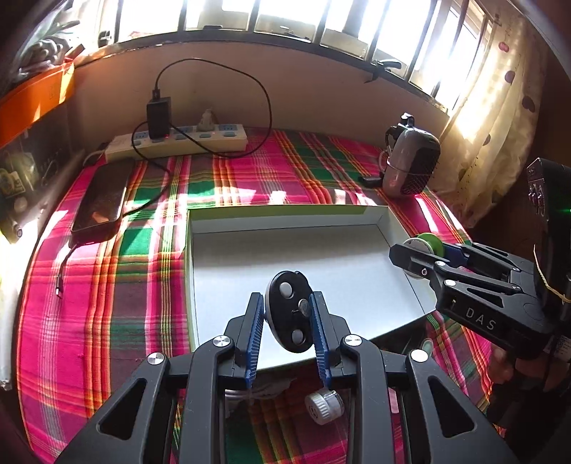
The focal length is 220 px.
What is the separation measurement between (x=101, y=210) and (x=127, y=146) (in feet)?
0.490

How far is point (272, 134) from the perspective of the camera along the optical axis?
1.407 feet

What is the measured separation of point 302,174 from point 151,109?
0.276 m

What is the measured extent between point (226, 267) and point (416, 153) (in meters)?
0.319

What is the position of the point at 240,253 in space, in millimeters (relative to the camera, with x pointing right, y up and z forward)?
(-44, -11, 213)

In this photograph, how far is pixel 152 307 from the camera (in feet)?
0.527

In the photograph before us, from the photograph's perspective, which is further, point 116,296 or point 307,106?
point 307,106

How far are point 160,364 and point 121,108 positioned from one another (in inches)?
19.31

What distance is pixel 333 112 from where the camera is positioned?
1.488ft

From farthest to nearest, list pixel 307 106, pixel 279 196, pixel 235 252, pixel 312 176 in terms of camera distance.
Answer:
pixel 307 106, pixel 312 176, pixel 279 196, pixel 235 252

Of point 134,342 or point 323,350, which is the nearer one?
point 323,350

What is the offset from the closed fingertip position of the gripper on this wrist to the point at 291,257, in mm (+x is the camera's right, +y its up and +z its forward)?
(7, 19, 93)

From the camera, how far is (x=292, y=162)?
1.185 ft

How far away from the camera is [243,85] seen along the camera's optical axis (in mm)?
359

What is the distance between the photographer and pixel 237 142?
336mm

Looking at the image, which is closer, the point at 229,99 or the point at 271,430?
the point at 271,430

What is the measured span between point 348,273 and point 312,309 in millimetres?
128

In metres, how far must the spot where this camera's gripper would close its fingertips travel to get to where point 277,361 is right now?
0.064

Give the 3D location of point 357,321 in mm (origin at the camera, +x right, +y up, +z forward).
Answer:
(68, -75, 191)

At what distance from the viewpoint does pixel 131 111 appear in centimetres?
30.8

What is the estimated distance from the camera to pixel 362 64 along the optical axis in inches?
14.21

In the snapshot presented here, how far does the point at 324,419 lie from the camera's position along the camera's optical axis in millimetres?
112

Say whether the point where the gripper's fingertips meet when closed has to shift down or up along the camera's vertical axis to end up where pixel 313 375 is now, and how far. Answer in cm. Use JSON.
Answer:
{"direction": "down", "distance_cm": 7.2}

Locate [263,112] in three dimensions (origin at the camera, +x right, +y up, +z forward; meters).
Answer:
(-0.048, 0.282, 0.419)

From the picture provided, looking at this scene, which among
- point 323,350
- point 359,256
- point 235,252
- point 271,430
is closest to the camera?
point 323,350

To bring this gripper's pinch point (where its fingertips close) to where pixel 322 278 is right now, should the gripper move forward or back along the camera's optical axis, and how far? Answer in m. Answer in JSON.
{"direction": "forward", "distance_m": 0.085}

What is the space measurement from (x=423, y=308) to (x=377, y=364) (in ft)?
0.655
